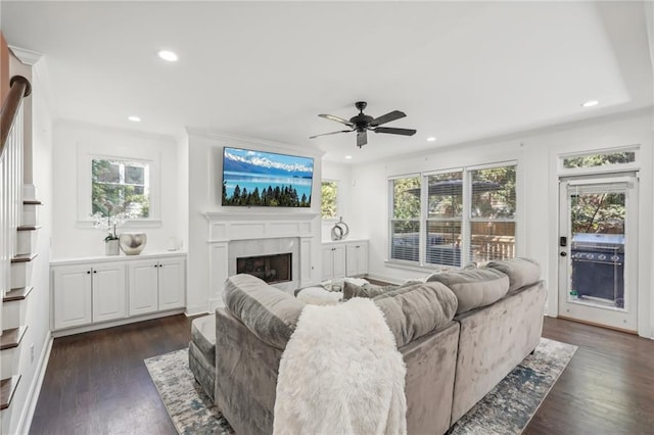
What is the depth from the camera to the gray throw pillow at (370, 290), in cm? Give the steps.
Edges: (343, 287), (397, 287)
True size parallel to the image plane ≈ 36.5 cm
Apparent size = 397 − 343 = 54 px
Focal length ≈ 310 px
Distance = focal length × true size / apparent size = 310 × 36.5 / 54 = 209.5 cm
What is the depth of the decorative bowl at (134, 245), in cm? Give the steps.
Edges: (119, 243), (146, 243)
True size parallel to the image plane ≈ 35.3 cm
Apparent size = 146 − 119 = 27 px
Distance = focal length × true size / apparent size = 310 × 35.3 / 27 = 405.3 cm
